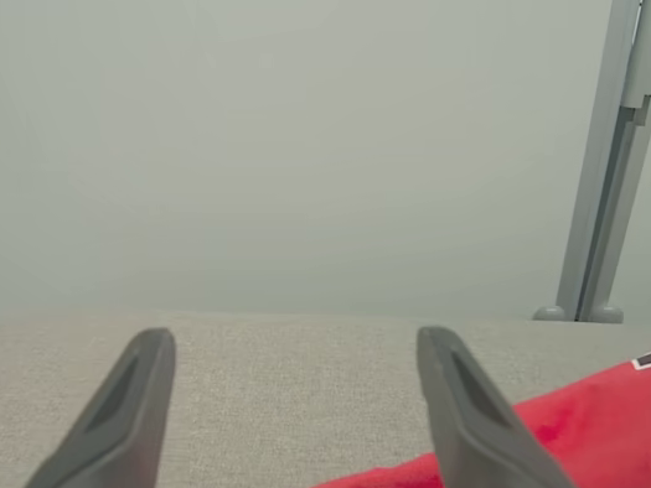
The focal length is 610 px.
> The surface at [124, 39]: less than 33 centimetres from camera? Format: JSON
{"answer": false}
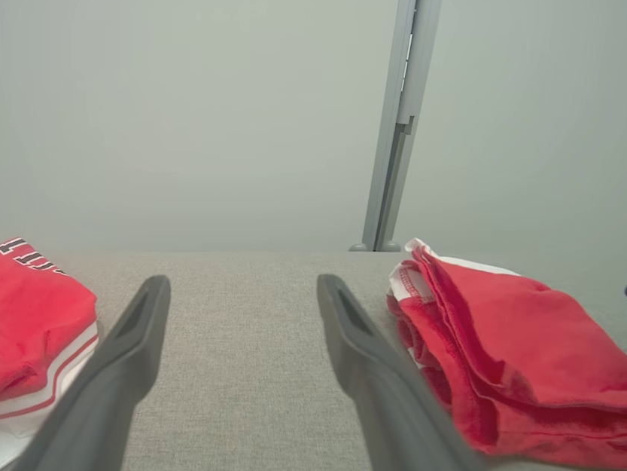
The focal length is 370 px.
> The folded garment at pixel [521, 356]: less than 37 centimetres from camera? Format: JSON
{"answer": true}
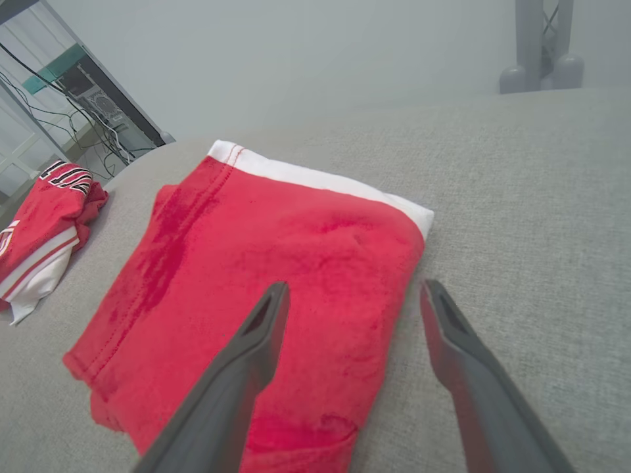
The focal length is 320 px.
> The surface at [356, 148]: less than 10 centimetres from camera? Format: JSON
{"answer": false}
